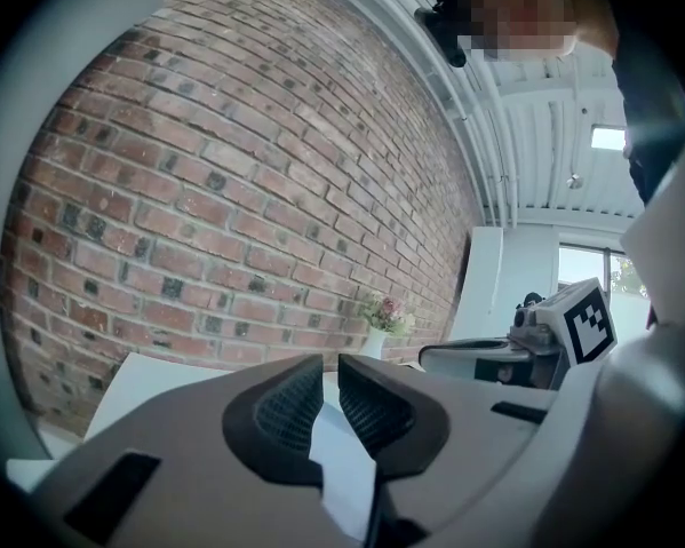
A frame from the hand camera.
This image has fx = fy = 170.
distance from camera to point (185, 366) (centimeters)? 28.1cm, roughly.
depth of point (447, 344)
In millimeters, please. 162mm or so.
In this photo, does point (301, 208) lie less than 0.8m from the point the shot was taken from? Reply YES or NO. YES.
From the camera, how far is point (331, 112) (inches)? Maybe 16.7in.
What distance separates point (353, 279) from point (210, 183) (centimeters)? 48.5cm
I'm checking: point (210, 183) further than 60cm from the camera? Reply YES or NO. NO.
